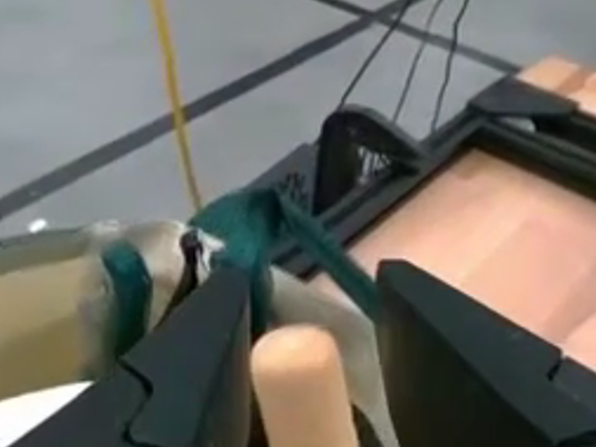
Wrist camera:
1. closer one? pixel (109, 10) / pixel (465, 276)
[A] pixel (109, 10) [B] pixel (465, 276)
B
2. Depth of pixel (545, 10) from the viewer?
[A] 0.91 m [B] 1.32 m [C] 1.93 m [D] 2.82 m
D
3. Between pixel (109, 10) and pixel (326, 12), how far is it?
[A] 0.79 m [B] 1.21 m
A
4. Next: pixel (326, 12) or pixel (380, 147), which is closer to the camera?
[A] pixel (326, 12) [B] pixel (380, 147)
B
5. Distance of pixel (422, 27) from the lens?
[A] 5.12 m [B] 2.70 m
B
